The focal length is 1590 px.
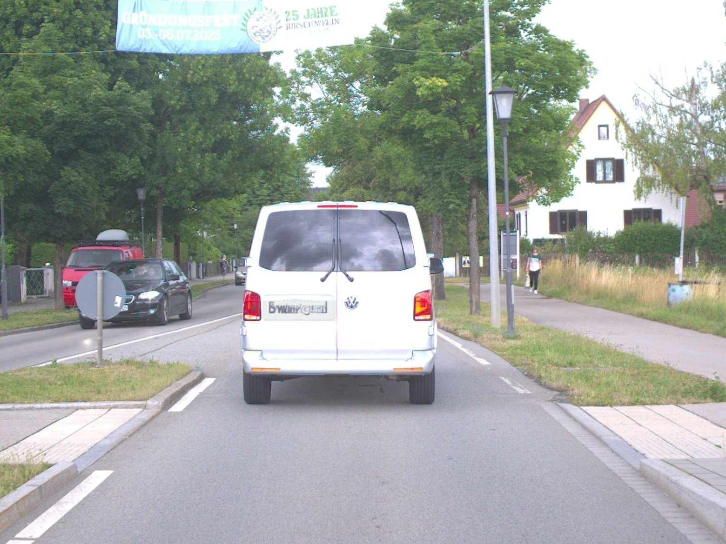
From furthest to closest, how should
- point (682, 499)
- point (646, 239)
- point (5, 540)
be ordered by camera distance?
point (646, 239)
point (682, 499)
point (5, 540)

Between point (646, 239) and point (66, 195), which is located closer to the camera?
point (66, 195)

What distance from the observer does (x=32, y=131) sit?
112ft

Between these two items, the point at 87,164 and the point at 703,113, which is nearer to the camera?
the point at 87,164

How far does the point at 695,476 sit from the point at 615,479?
2.53 ft

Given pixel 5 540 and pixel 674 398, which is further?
pixel 674 398

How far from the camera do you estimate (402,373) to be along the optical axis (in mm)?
14270

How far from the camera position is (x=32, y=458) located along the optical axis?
11403mm

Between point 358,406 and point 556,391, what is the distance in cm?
279

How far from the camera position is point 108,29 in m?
55.3

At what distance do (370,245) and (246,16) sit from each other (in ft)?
52.9

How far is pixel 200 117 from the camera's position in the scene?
58.3m

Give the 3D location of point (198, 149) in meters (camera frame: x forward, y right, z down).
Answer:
(57.23, -5.89, -4.37)

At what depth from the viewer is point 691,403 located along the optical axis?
1519 centimetres

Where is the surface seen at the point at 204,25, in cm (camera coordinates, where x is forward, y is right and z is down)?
(2970, -296, -457)

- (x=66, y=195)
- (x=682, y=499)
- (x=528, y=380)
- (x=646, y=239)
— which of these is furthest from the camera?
(x=646, y=239)

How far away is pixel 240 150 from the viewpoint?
60.3 meters

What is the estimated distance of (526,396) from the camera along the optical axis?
16.5m

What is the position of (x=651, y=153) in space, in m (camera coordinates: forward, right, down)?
(78.50, 14.20, -5.78)

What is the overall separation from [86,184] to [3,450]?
2629cm

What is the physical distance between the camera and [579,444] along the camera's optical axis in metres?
12.6

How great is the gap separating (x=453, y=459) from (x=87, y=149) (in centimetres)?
2936

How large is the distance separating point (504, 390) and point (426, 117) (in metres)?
16.7
